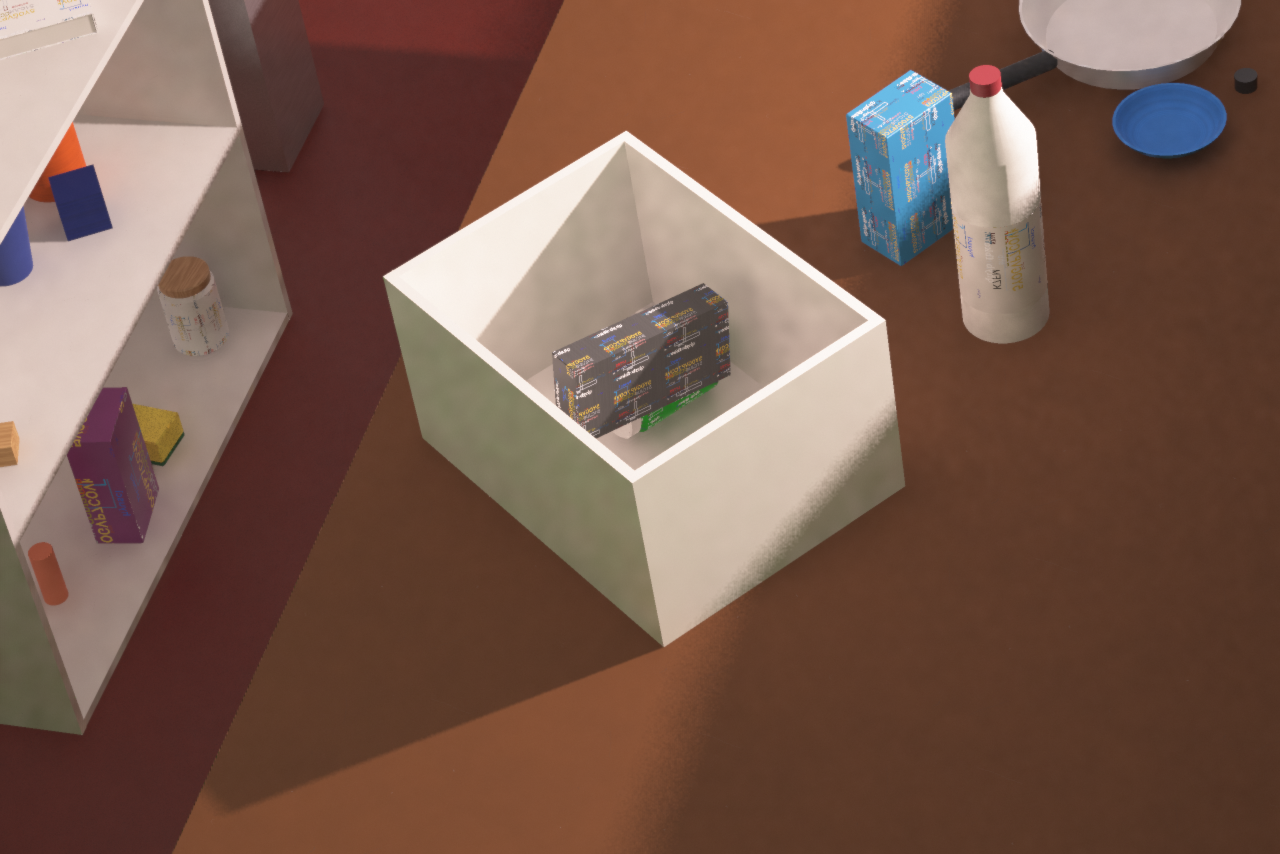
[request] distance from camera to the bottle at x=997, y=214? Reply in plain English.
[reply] It's about 358 centimeters away.
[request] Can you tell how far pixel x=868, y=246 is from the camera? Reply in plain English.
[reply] Pixel x=868, y=246 sits about 384 centimeters away.
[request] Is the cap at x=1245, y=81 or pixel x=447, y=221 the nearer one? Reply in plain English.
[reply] That would be the cap at x=1245, y=81.
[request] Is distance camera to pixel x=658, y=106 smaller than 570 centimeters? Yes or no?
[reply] Yes.
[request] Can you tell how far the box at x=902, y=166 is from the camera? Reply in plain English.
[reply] Looks like 373 centimeters.
